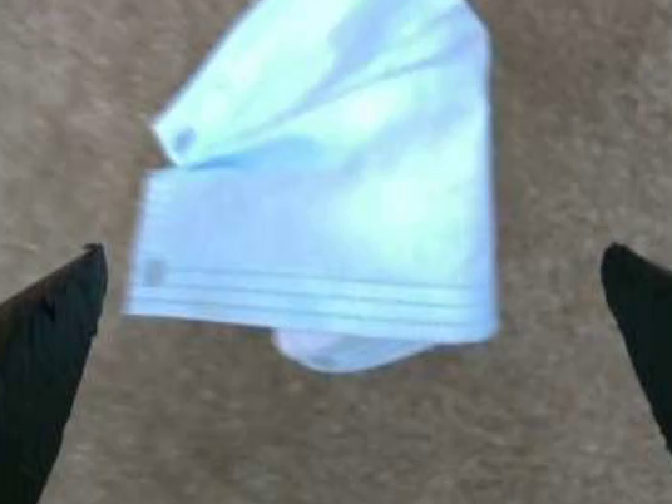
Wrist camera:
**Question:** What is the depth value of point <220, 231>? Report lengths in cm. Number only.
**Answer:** 19.2

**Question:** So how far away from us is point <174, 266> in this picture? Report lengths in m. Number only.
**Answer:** 0.194

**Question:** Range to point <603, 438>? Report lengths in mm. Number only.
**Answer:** 176

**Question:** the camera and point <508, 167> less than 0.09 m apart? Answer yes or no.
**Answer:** no

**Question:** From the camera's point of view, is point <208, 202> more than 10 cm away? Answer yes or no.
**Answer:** yes

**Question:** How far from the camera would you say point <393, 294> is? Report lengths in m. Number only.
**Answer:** 0.179

